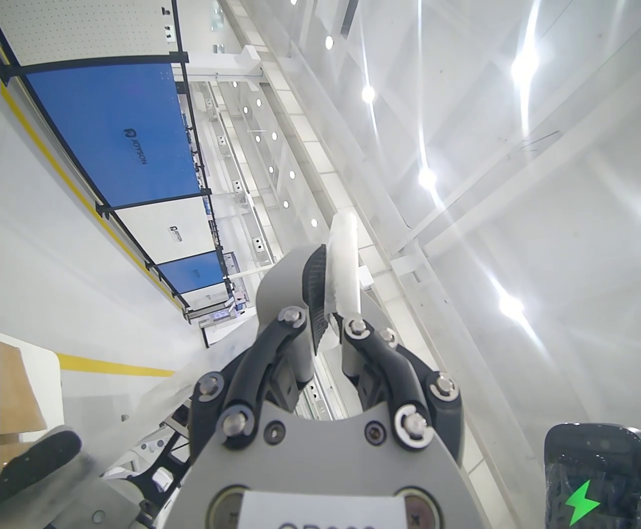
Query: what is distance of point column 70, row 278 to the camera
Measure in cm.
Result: 166.7 cm
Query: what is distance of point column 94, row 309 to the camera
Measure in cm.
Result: 190.0 cm
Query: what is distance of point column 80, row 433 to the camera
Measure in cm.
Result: 127.9 cm
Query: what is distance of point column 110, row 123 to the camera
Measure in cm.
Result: 179.5 cm
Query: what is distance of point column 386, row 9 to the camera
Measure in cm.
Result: 639.7 cm
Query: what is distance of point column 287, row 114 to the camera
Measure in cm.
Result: 982.8 cm
